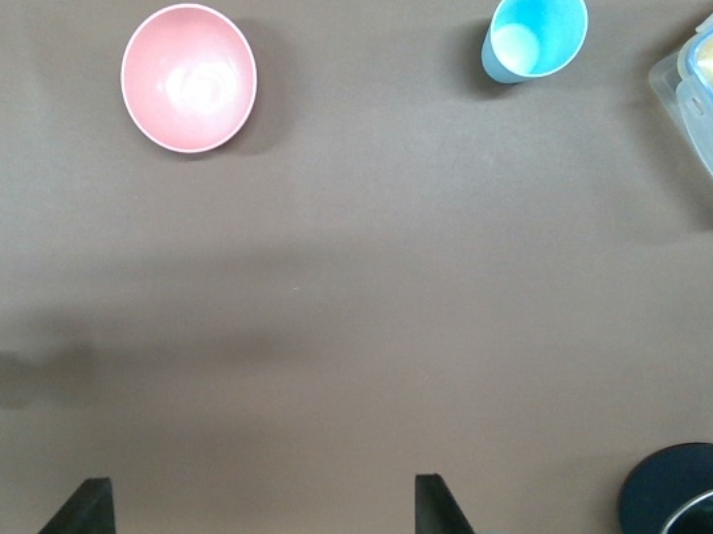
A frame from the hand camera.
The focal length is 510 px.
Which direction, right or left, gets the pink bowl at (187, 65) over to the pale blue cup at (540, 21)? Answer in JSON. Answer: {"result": "right"}
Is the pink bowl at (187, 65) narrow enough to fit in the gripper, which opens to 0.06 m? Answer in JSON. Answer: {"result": false}
